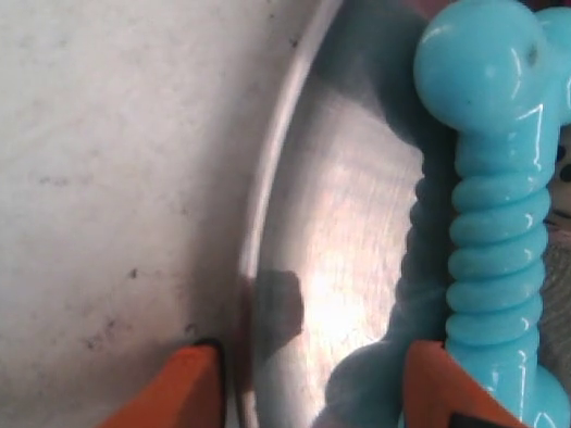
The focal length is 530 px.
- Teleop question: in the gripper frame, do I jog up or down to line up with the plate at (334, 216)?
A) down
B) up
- B
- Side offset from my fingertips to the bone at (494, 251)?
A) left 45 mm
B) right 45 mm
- B
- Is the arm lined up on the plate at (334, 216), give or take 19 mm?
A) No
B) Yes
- A
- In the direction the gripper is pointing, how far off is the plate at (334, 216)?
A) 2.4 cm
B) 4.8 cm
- A
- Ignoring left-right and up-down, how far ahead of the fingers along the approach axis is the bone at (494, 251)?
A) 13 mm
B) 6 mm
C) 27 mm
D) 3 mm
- C
